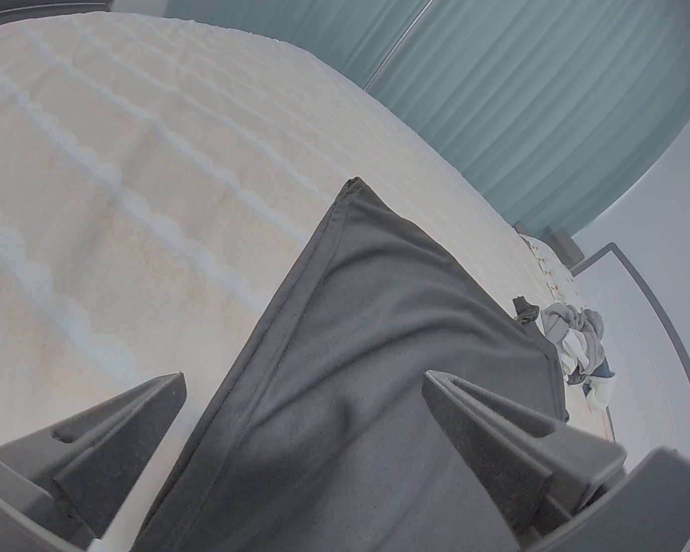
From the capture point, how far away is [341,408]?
14.5 centimetres

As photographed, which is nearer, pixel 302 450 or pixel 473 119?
pixel 302 450

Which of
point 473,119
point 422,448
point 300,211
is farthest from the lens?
point 473,119

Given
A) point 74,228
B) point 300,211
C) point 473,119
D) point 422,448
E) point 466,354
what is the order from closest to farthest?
point 74,228, point 422,448, point 300,211, point 466,354, point 473,119

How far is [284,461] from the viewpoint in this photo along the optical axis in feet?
0.359

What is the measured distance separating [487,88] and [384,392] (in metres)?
1.656

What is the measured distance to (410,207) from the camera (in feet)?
1.312

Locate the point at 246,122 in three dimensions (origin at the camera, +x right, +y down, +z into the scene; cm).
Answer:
(-11.0, -17.7, 25.2)

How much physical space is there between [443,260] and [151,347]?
33.5 centimetres

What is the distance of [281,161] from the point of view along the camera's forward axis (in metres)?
0.251

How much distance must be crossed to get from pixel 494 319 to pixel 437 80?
1431mm

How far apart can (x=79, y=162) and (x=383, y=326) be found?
252 mm

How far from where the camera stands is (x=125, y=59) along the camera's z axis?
0.559 feet

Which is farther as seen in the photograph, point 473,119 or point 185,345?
point 473,119

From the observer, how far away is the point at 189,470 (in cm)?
8.3

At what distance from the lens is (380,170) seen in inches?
16.29

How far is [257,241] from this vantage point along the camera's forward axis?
178 millimetres

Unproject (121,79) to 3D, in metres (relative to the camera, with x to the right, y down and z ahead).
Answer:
(-0.223, -0.201, 0.157)

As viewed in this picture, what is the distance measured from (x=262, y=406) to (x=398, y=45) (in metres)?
1.668

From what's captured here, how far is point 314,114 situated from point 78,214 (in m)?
0.409

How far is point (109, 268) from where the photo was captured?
101 millimetres

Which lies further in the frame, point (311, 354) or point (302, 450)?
point (311, 354)

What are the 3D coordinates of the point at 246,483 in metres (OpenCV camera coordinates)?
(-0.040, 0.095, 0.094)
